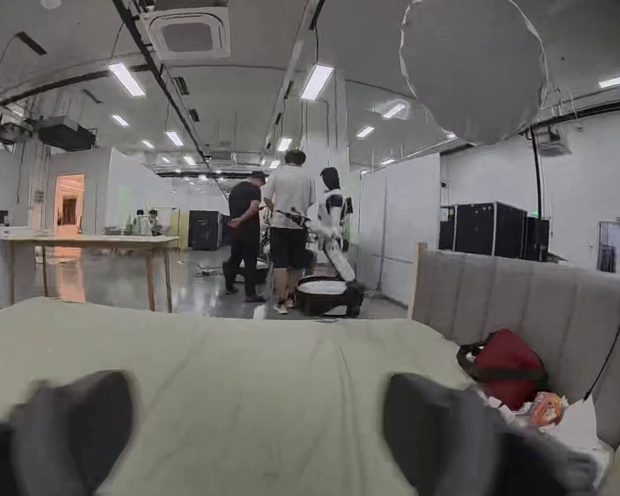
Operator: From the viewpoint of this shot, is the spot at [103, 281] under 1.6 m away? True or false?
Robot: false
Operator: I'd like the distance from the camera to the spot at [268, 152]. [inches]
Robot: Somewhere near 335.9 in.
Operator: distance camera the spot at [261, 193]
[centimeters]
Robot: Around 268.8 cm.
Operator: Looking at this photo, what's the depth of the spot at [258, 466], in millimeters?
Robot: Looks like 325 mm.
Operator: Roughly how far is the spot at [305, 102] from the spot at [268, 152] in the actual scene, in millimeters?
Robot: Close to 2970 mm.
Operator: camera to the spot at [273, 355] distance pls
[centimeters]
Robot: Depth: 77.1 cm.
